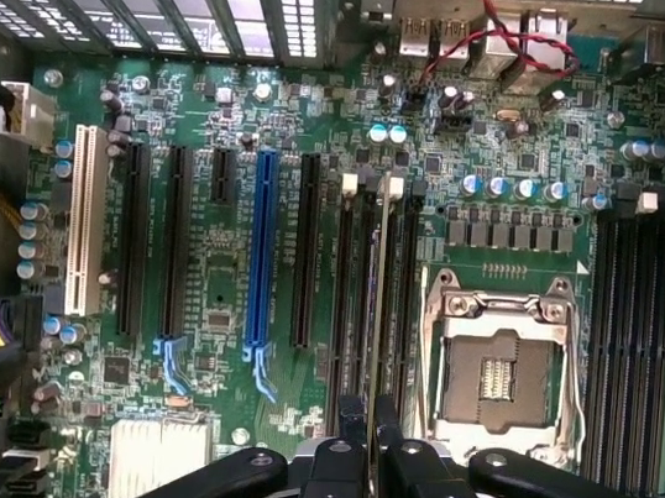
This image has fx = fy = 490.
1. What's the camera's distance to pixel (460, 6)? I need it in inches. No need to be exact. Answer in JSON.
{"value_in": 8}
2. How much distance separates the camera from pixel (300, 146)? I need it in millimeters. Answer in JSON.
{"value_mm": 234}
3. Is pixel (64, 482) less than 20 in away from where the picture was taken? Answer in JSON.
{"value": true}
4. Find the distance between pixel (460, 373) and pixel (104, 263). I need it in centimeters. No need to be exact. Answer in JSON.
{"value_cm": 18}
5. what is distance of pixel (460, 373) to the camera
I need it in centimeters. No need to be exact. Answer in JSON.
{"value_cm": 23}
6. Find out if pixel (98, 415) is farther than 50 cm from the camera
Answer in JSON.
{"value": false}
